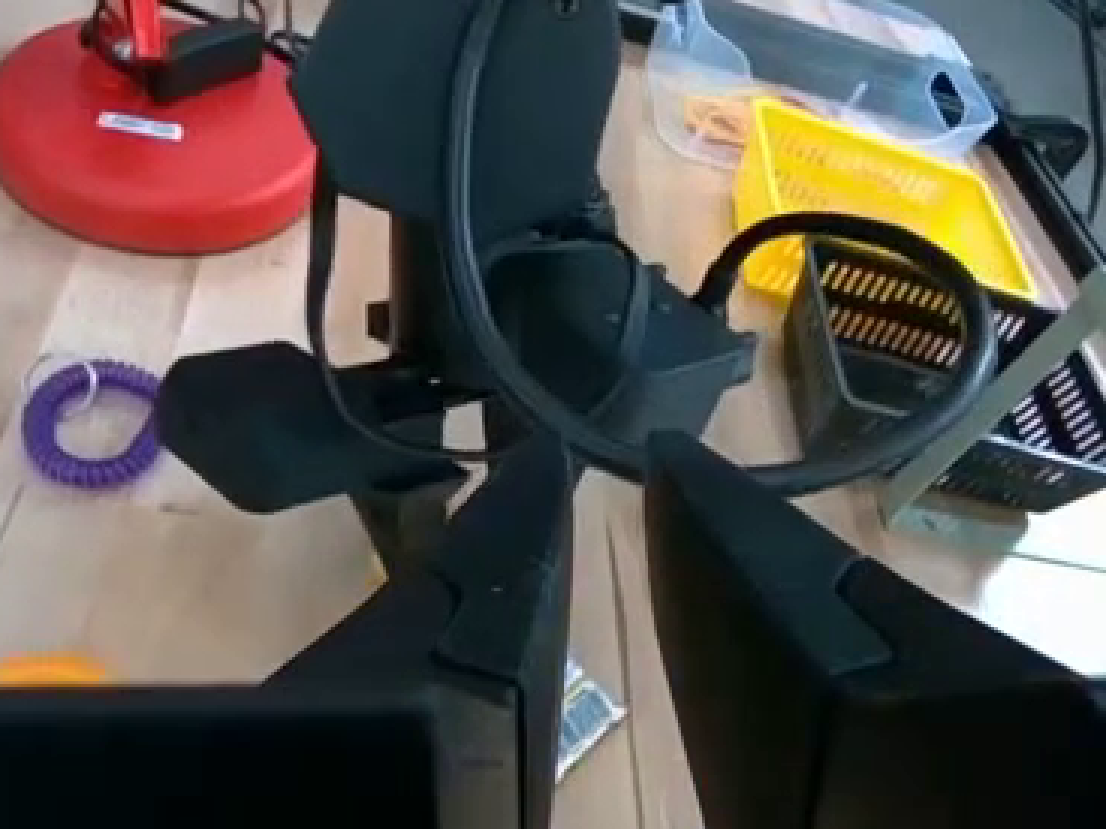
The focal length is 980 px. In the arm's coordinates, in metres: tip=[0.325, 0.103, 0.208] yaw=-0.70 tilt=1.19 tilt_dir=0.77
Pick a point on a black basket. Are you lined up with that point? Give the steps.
Black basket: at (872, 345)
Spot straight below the gripper: below the picture
Error right in the picture ≈ 0.232 m
Error up in the picture ≈ 0.303 m
Picture right, in the arm's axes = (cos(yaw), sin(yaw)) = (cos(-0.70), sin(-0.70)) = (0.765, -0.644)
Picture up, in the arm's axes = (-sin(yaw), cos(yaw)) = (0.644, 0.765)
Move = error right × picture right + error up × picture up = 0.232 × (0.765, -0.644) + 0.303 × (0.644, 0.765) = (0.373, 0.082) m
Goal = tip + move = (0.325, 0.103) + (0.373, 0.082) = (0.698, 0.185) m
Distance to move = √(0.373² + 0.082²) = 0.382 m
Lined up (within 0.02 m)? 0.382 ≥ 0.02, so no
